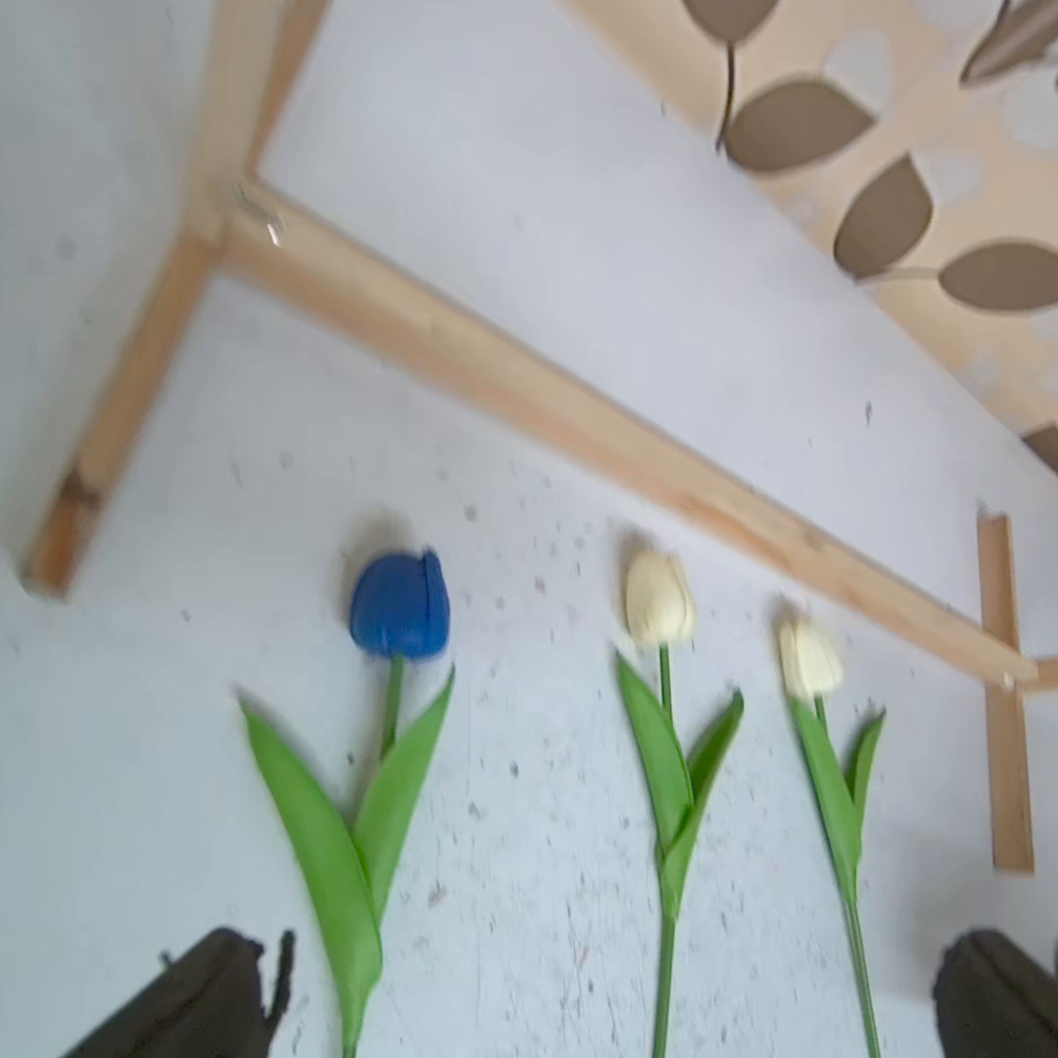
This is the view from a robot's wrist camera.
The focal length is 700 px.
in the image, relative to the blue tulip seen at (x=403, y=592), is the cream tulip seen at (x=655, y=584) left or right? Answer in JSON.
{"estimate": "right"}

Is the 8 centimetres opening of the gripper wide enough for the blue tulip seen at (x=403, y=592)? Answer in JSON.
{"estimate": true}

